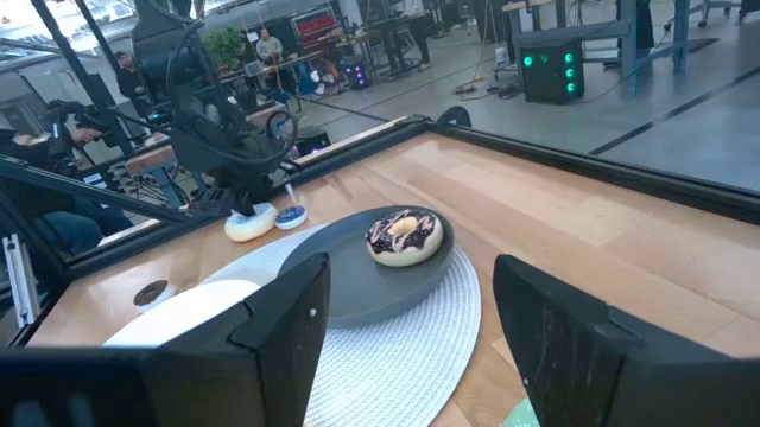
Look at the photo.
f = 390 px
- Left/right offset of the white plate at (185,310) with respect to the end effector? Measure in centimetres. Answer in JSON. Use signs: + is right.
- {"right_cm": -21.7}
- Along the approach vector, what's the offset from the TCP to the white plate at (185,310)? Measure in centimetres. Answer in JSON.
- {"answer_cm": 25.0}
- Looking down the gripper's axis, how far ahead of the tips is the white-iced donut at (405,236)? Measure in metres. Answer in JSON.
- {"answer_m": 0.260}
